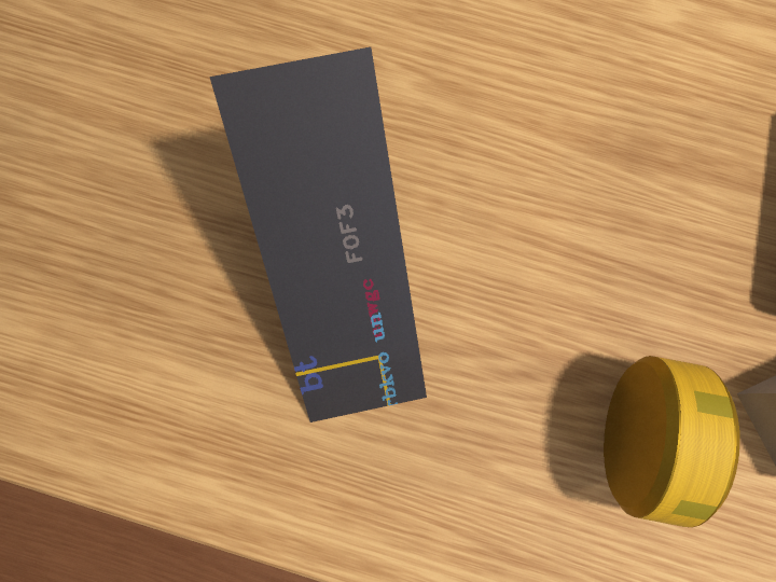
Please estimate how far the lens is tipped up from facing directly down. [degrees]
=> 10
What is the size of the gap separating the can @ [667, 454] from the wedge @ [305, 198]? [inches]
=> 4
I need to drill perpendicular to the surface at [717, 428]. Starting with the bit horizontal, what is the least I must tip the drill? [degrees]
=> 80
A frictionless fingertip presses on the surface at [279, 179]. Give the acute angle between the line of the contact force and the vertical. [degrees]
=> 39
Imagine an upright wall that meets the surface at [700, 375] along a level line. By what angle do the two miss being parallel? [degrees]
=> 36
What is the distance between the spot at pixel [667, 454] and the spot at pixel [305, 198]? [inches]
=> 8
